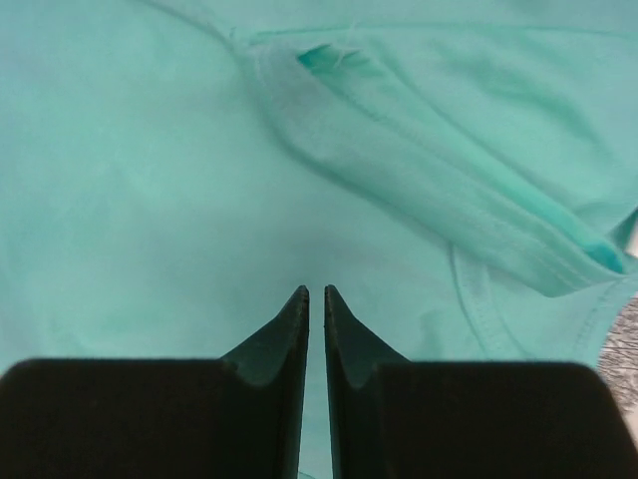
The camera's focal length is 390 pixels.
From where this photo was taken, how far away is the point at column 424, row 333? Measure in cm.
19.7 cm
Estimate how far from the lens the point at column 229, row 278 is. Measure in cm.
19.7 cm
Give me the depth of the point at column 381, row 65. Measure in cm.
15.7 cm
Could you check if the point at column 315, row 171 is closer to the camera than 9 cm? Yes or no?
no
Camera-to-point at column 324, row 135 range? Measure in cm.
16.9 cm
